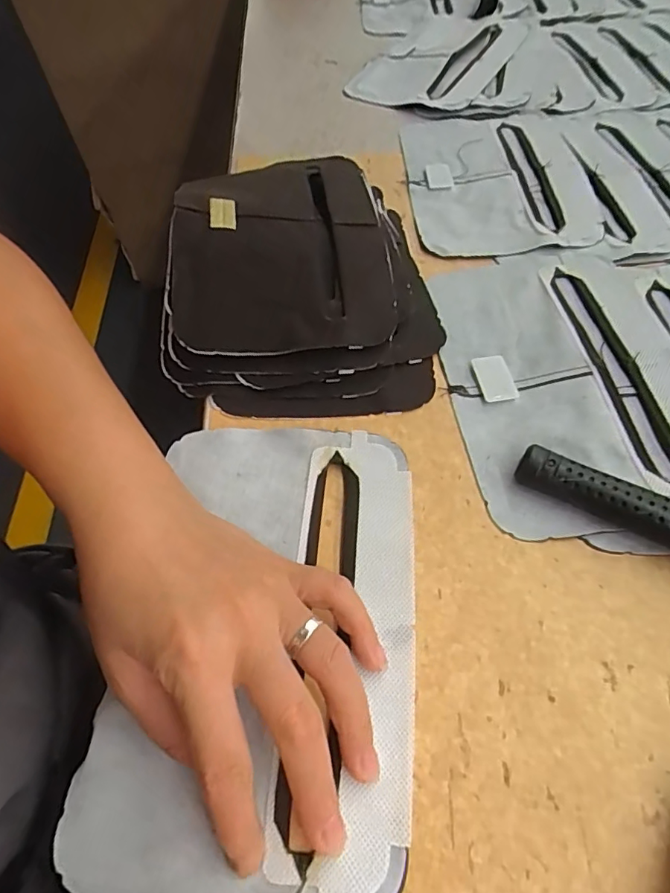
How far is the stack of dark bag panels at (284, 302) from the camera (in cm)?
33.4
